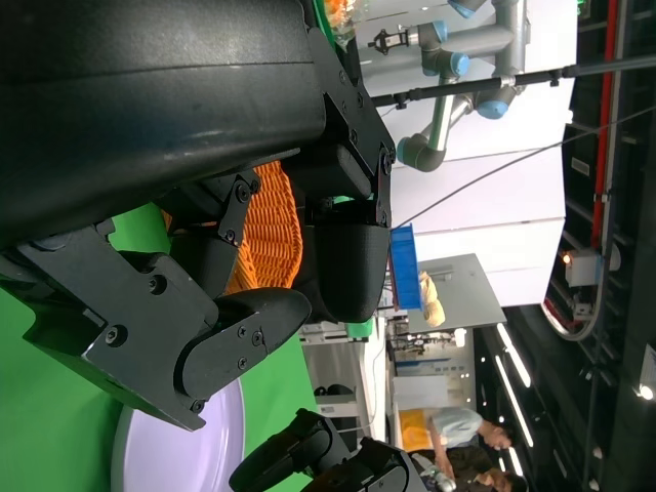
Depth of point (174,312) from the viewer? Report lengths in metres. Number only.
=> 0.08
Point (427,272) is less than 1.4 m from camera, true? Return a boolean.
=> false
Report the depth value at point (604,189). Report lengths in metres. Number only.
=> 4.18
